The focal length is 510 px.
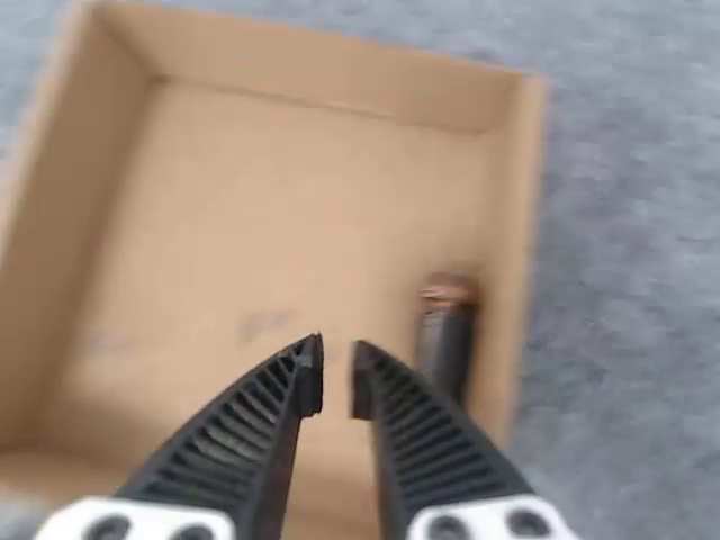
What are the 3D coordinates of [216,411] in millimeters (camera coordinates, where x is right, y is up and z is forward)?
(-30, -27, 98)

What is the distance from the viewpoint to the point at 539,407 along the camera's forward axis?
0.600 feet

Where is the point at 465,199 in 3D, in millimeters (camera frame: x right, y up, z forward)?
(39, 29, 208)

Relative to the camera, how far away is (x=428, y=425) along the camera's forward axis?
3.80 inches

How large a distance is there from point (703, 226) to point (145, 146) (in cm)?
23.3

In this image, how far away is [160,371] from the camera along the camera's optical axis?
200 millimetres

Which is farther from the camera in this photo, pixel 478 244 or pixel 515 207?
pixel 478 244

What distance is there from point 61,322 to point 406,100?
0.164m

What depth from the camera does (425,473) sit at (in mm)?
87

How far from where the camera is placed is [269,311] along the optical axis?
203 millimetres

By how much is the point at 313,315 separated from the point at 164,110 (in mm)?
118

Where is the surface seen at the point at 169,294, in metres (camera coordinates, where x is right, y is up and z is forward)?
(-0.082, -0.010, 0.208)

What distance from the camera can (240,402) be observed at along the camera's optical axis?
0.103 meters

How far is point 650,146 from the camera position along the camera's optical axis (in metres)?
0.210

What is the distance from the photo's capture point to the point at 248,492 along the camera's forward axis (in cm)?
8.3

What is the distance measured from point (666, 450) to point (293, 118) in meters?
0.194

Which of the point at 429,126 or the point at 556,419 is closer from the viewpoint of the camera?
the point at 556,419

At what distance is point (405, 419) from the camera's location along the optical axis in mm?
100

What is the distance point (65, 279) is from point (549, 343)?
0.186 metres

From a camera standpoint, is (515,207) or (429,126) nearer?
(515,207)

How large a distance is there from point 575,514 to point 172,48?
237 millimetres
